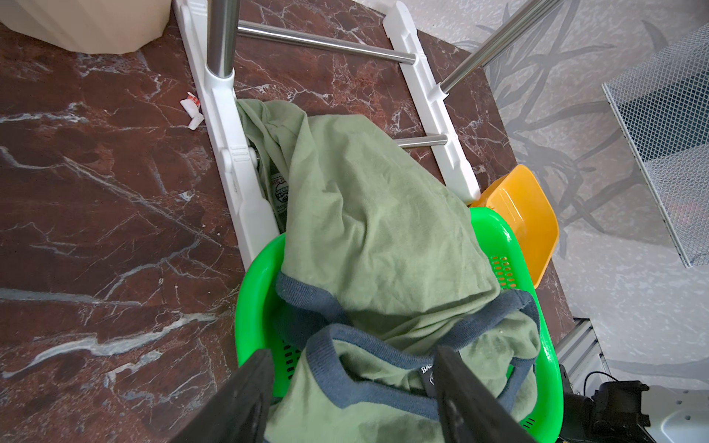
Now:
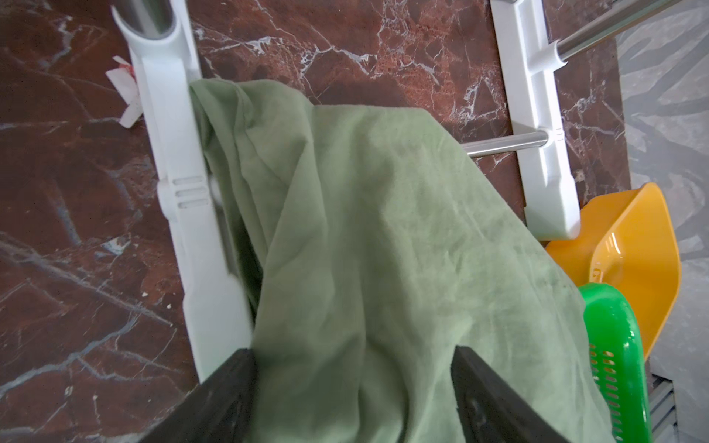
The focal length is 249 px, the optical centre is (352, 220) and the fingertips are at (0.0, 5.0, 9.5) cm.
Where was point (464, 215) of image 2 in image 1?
[389, 159]
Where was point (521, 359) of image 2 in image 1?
[424, 215]
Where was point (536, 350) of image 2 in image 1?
[431, 211]
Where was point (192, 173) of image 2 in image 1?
[240, 144]
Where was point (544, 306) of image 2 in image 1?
[436, 197]
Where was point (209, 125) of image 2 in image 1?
[248, 120]
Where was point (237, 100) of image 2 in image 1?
[262, 108]
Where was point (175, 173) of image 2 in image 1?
[231, 144]
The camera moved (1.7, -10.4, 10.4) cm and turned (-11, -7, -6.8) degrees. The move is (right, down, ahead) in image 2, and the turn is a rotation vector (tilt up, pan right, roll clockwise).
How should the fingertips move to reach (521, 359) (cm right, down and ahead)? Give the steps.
Same point in image 1: (424, 215)
Lens distortion: small
Corrected for the turn = (424, 215) rotated by (11, 7, 6.8) degrees = (463, 176)
Disparity in y = 176 - 359 = -183 px
Pixels from centre = 176 - 220 = -44 px
Depth = (focal length · move down - pixels from centre · move ahead) / disparity = (249 · (-10.4) - (-44) · 10.4) / (-183) = (-2589.6 - (-457.6)) / (-183) = -2132 / (-183) = 11.7 cm
Right of the camera ≈ 8.0 cm
Down from the camera ≈ 6.2 cm
From the fingertips = (right, down, depth) - fingertips = (8.0, 6.2, 11.7) - (0.0, 5.0, 9.5) = (8.0, 1.2, 2.2) cm
Between the fingers? no
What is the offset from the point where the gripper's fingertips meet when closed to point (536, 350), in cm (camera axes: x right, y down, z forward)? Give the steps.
Same point in image 1: (431, 211)
Lens distortion: small
Corrected for the turn = (431, 211) rotated by (11, 7, 6.8) degrees = (472, 173)
Disparity in y = 173 - 350 = -177 px
Pixels from centre = 173 - 220 = -47 px
Depth = (focal length · move down - pixels from centre · move ahead) / disparity = (249 · (-10.4) - (-47) · 10.4) / (-177) = (-2589.6 - (-488.8)) / (-177) = -2100.8 / (-177) = 11.9 cm
Right of the camera ≈ 8.8 cm
Down from the camera ≈ 5.9 cm
From the fingertips = (right, down, depth) - fingertips = (8.8, 5.9, 11.9) - (0.0, 5.0, 9.5) = (8.8, 0.9, 2.4) cm
Between the fingers? no
